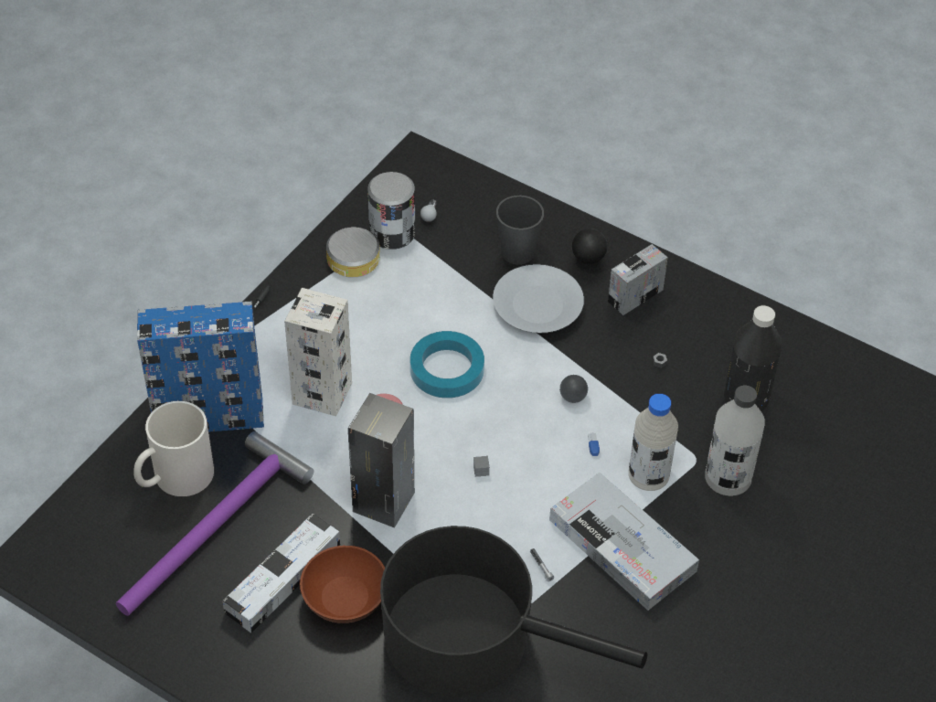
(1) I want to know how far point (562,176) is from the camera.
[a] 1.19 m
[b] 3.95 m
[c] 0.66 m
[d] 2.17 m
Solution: b
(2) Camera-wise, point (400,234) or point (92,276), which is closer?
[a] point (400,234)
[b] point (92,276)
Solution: a
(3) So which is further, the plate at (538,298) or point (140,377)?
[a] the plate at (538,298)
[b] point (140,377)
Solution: b
